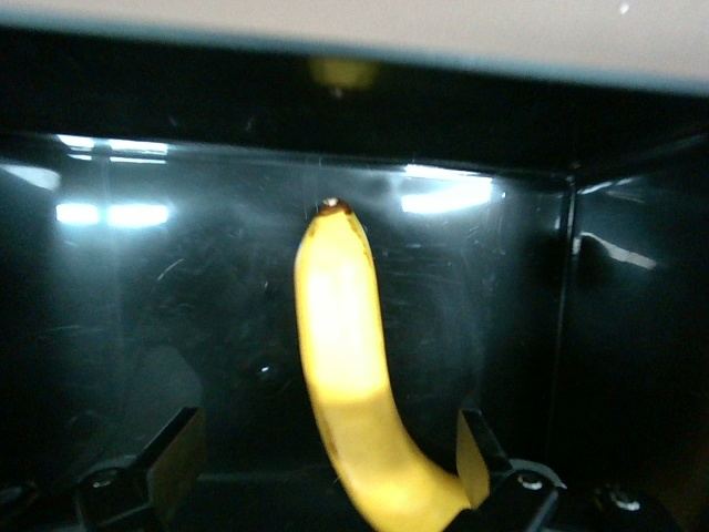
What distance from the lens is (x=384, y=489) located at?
178 millimetres

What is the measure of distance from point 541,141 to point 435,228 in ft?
0.206

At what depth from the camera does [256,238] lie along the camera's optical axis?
0.208 metres

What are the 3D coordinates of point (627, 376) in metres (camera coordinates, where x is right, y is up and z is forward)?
(0.119, -0.046, 0.188)

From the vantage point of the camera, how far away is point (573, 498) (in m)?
0.106

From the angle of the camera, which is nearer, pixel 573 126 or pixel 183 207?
pixel 573 126

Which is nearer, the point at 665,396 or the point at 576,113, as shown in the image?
the point at 576,113

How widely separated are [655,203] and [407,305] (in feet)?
0.380

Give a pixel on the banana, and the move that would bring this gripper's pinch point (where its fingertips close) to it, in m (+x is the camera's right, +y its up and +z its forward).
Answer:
(349, 389), offset (0.007, 0.014, 0.011)

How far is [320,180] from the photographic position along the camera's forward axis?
208 millimetres

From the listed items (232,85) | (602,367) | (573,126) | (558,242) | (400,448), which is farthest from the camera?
(558,242)

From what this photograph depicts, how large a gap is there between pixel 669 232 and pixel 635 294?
0.098 ft

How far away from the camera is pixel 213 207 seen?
20.5cm

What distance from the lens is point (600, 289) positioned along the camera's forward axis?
0.204 meters

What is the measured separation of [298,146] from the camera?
7.81 inches

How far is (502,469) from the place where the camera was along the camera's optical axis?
115 mm

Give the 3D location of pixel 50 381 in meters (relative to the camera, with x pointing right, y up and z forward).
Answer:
(-0.148, -0.053, 0.205)
